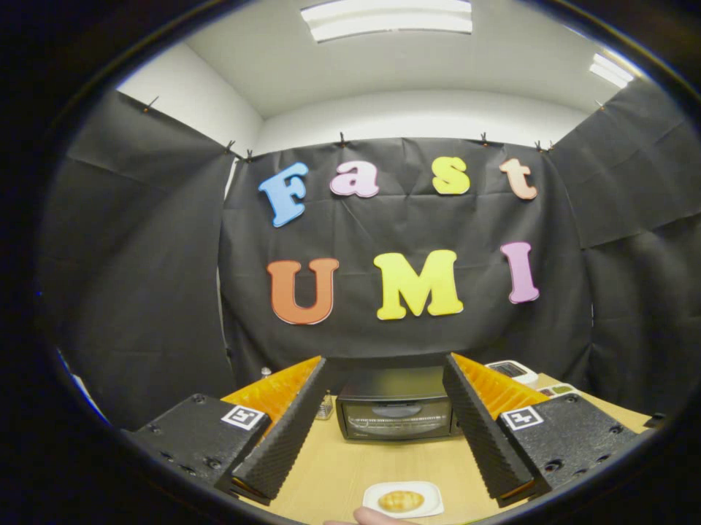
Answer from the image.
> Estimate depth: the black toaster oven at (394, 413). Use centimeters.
The black toaster oven at (394, 413) sits about 41.2 cm away.
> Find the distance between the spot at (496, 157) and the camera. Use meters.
Estimated at 0.996 m.
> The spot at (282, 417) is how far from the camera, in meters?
Approximately 0.076 m.
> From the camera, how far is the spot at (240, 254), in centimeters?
About 96.4 cm from the camera.
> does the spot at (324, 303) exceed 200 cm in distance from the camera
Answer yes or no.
No
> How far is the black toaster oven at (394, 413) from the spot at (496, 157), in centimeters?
Roughly 142.0 cm in a straight line.
